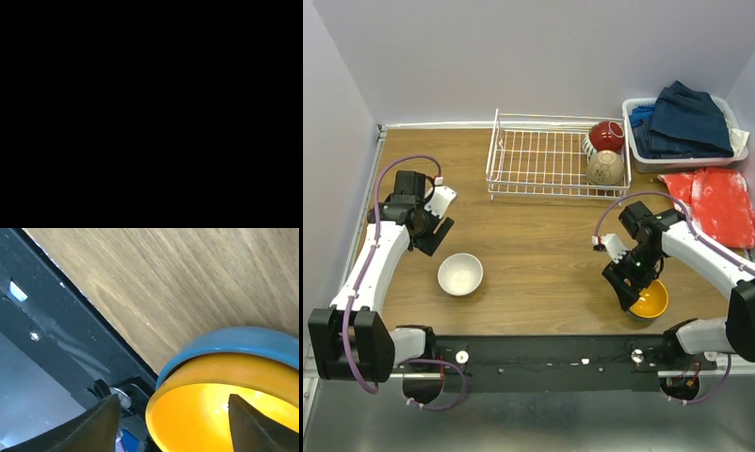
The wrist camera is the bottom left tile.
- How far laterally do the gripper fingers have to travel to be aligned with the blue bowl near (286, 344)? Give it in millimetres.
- Right: 56 mm
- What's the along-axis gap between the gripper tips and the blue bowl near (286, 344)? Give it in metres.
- 0.011 m
